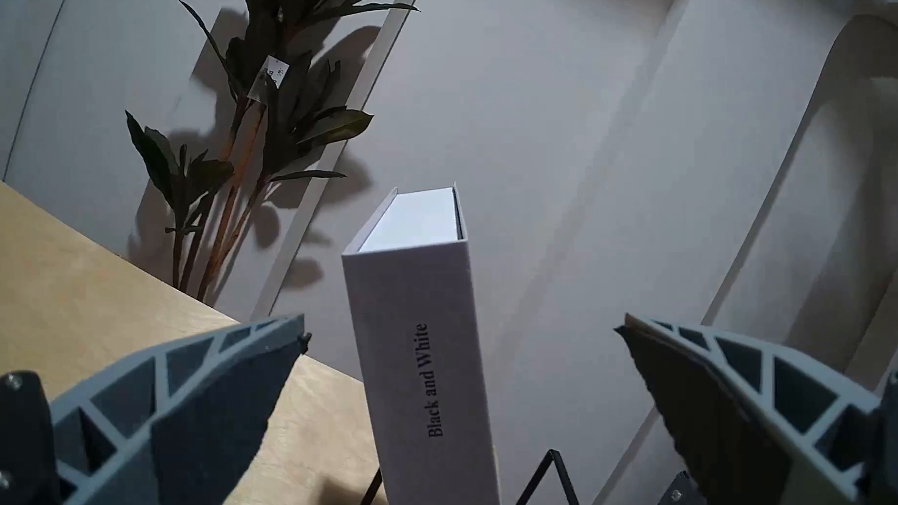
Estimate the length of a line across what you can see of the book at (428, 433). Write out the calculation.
Real size ≈ 3.9 cm
Opposite edges: (375, 441), (490, 426)
Size in the image = √((490 − 375)² + (441 − 426)²) = 116 px
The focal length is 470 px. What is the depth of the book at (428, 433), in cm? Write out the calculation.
Depth = focal length × real size / size in the image = 470 × 3.9 / 116 = 15.8 cm
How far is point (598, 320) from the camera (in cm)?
146.3
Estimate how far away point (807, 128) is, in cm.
160.0
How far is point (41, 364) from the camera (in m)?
0.32
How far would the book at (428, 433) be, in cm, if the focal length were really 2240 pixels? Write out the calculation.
Depth = focal length × real size / size in the image = 2240 × 3.9 / 116 = 75.3 cm
